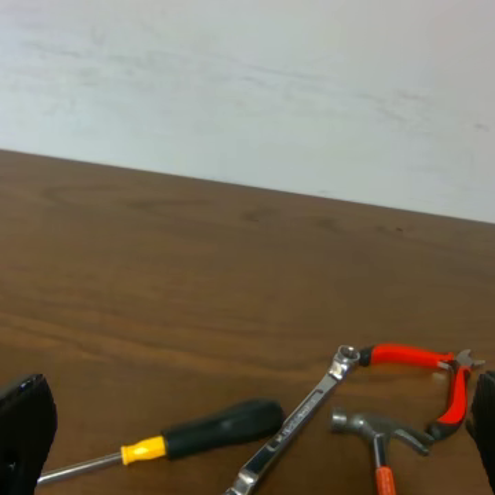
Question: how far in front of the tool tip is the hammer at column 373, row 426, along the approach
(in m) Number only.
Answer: 0.142

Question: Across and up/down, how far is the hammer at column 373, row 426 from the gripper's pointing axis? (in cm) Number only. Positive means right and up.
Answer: 7.6, -15.6

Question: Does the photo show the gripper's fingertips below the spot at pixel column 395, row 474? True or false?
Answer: False.

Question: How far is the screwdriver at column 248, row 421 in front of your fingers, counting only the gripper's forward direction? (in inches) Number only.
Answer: 5.2

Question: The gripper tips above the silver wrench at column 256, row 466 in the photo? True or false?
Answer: True.

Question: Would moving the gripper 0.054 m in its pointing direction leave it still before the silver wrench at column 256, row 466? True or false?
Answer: True.

